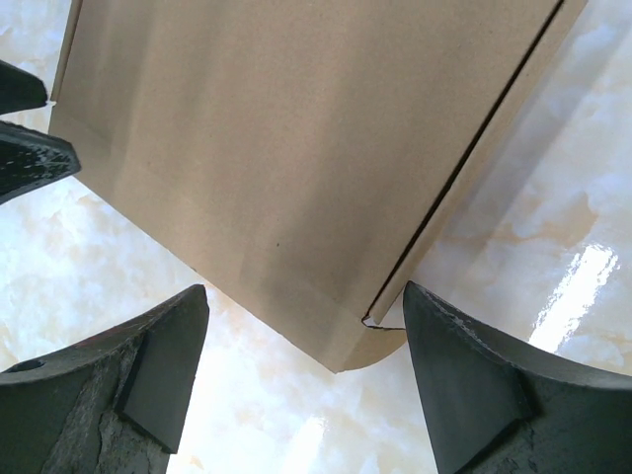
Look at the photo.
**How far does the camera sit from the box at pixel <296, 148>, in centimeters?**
I'd say 14.5 cm.

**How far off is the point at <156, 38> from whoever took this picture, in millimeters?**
It's 166 mm away.

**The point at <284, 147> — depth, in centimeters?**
14.7 cm, roughly.

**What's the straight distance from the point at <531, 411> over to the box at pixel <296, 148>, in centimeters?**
Straight line: 11.1 cm.

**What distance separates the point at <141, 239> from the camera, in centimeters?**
That's 23.1 cm.

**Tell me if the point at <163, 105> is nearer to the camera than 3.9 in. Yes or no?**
No.

